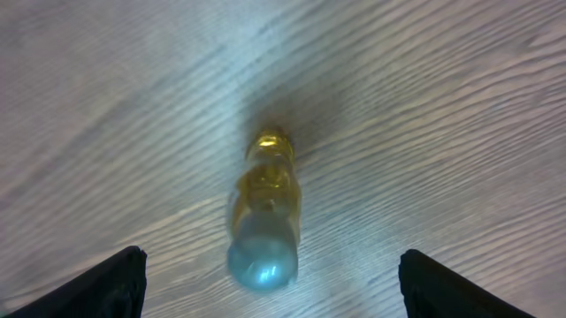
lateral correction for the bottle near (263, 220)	8 mm to the left
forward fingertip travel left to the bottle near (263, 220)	38 mm
